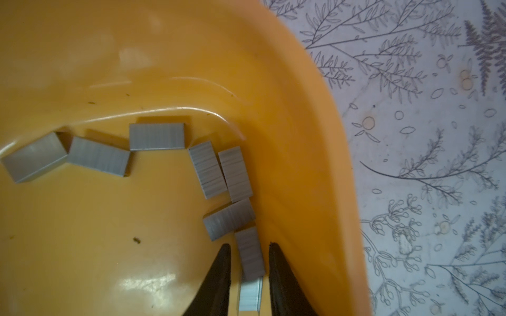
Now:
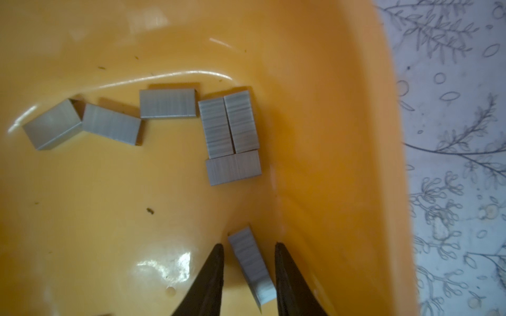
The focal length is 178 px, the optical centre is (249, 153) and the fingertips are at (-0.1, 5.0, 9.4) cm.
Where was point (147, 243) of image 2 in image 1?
[132, 271]
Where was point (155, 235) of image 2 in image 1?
[141, 263]
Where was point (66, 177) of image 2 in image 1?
[46, 208]
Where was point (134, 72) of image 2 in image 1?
[123, 107]
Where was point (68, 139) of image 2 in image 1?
[51, 171]
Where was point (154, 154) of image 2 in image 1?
[142, 185]
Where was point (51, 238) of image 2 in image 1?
[26, 272]
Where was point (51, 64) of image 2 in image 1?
[39, 100]
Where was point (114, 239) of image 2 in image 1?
[98, 268]
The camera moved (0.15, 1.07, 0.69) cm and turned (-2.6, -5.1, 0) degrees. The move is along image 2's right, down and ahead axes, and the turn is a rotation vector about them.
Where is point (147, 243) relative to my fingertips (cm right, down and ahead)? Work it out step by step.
Match in image 1: (132, 271)
Lens distortion: small, but non-square pixels can throw off triangulation
Depth by eye: about 9.6 cm
Right of the camera: about -5.6 cm
Down from the camera: about 4.6 cm
From the fingertips = (right, down, depth) - fingertips = (-5.6, 4.6, 9.6) - (-0.1, 5.0, 9.4) = (-5.5, -0.4, 0.2) cm
Between the fingers? no
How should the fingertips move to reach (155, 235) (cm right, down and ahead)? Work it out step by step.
Match in image 1: (141, 263)
Lens distortion: small
With the camera's turn undone = (141, 263) rotated by (2.6, 5.1, 0) degrees = (164, 247)
Disparity in y = 247 - 235 = 12 px
Pixels from centre = 247 - 153 = 94 px
Depth = (focal length * move down - pixels from centre * move ahead) / disparity = (178 * 1.07 - 94 * 0.69) / 12 = (190.46 - 64.86) / 12 = 125.6 / 12 = 10.5 cm
Right of the camera: about -5.6 cm
Down from the camera: about 4.5 cm
From the fingertips = (right, down, depth) - fingertips = (-5.6, 4.5, 10.5) - (-0.1, 5.0, 9.4) = (-5.5, -0.5, 1.1) cm
Between the fingers? no
